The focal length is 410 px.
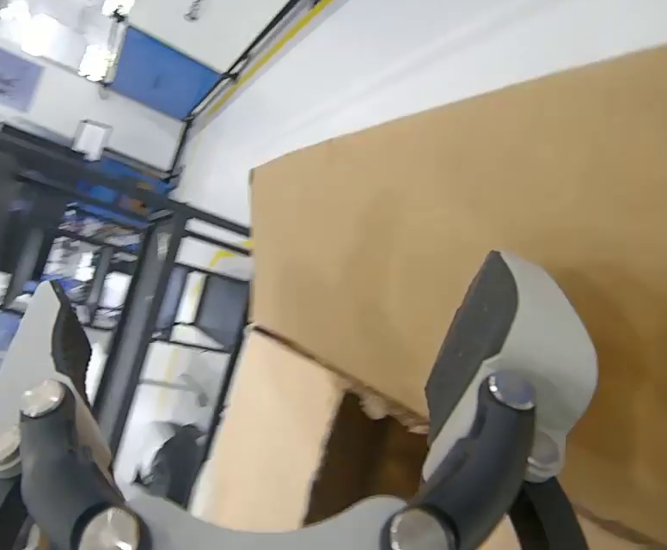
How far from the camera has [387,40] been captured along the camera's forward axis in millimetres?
1693

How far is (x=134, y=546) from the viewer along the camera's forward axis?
5.6 centimetres

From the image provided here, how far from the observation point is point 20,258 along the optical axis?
1.321 metres

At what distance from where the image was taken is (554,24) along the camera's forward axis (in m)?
1.093

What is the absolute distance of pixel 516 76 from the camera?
115.9cm

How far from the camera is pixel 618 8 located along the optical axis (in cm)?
96.4

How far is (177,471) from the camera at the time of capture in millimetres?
1394

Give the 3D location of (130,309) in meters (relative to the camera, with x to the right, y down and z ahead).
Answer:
(-0.468, 0.089, 0.914)

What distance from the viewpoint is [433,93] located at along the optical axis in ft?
4.589

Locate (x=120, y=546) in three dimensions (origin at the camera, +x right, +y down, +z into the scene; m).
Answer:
(-0.029, 0.038, 0.056)

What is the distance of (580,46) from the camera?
102.2cm

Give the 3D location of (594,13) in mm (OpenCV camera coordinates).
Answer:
(660, -650, 1011)
